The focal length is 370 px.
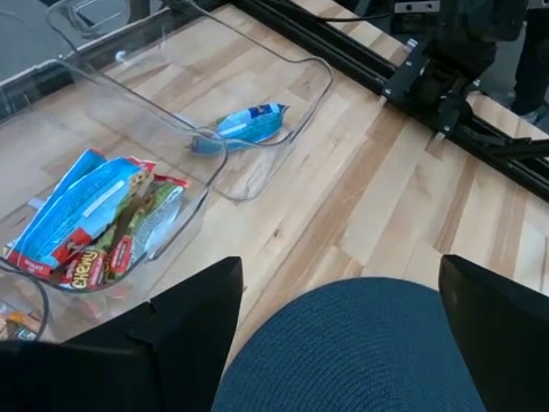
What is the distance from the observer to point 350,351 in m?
0.351

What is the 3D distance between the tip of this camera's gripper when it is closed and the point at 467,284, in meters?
0.034

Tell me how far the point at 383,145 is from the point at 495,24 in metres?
0.233

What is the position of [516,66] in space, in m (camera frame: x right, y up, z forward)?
(1.437, 0.828, 2.060)

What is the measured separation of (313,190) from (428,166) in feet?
0.641

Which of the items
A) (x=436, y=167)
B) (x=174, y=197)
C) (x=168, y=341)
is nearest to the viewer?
(x=168, y=341)

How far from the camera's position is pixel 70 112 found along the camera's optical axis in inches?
17.16

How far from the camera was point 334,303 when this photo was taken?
375mm

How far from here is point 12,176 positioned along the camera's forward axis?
14.88 inches

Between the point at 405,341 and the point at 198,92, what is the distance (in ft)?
1.297

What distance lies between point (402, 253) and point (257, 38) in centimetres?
40.8

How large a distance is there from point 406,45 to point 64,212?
0.653 metres

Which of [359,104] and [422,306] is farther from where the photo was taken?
[359,104]

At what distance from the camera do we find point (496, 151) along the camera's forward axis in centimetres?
54.0

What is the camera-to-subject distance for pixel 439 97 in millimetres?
543

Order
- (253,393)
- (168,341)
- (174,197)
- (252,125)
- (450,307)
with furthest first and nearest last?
(252,125)
(174,197)
(253,393)
(450,307)
(168,341)

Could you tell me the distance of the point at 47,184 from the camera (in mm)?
381

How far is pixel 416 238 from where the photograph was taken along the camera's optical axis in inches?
17.65

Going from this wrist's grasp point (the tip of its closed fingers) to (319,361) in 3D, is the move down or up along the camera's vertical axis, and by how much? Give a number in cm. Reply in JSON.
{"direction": "down", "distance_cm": 12.4}

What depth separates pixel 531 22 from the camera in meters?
0.316

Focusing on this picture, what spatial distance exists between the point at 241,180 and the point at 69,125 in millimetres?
195

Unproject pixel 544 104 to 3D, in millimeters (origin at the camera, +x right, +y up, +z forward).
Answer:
(1541, 579, 1958)

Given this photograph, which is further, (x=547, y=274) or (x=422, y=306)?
(x=547, y=274)

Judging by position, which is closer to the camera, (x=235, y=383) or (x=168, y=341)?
(x=168, y=341)

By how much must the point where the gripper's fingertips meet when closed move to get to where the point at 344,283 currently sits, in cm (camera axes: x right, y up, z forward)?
(5.5, -6.3, 28.3)

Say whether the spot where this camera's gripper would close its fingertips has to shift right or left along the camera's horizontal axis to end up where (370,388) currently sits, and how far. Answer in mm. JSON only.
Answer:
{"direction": "right", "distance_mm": 69}

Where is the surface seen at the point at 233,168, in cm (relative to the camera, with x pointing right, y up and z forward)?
(-4.6, 4.4, 44.4)
